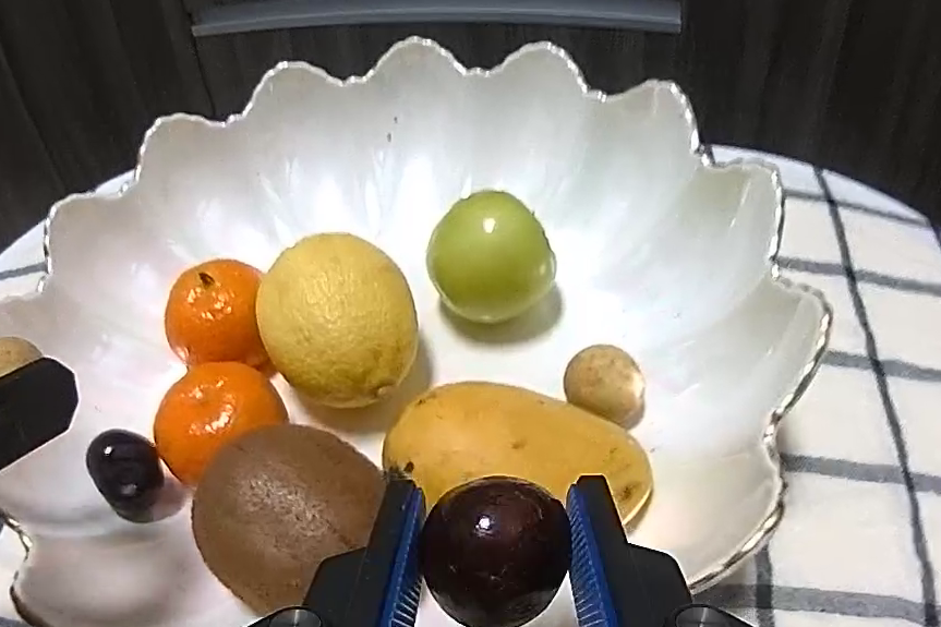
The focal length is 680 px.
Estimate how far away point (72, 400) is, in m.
0.14
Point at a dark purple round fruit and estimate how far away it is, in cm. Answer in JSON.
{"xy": [492, 552], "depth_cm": 10.7}
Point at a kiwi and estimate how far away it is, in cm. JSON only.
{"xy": [286, 497], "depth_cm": 16.3}
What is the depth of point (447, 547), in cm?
10.9
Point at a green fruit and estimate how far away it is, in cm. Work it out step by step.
Pixel: (492, 262)
Endpoints: (458, 202), (520, 314)
Span in pixels = sqrt((520 - 458)^2 + (314 - 202)^2) = 128 px
True span: about 4.6 cm
Distance = focal length * true span / span in pixels = 680 * 4.6 / 128 = 24.4 cm
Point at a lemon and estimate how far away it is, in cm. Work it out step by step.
Pixel: (334, 311)
Endpoints: (285, 252), (393, 387)
Span in pixels = sqrt((393 - 285)^2 + (387 - 252)^2) = 173 px
True span: about 5.8 cm
Distance = focal length * true span / span in pixels = 680 * 5.8 / 173 = 22.8 cm
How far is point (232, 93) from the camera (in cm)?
81.1
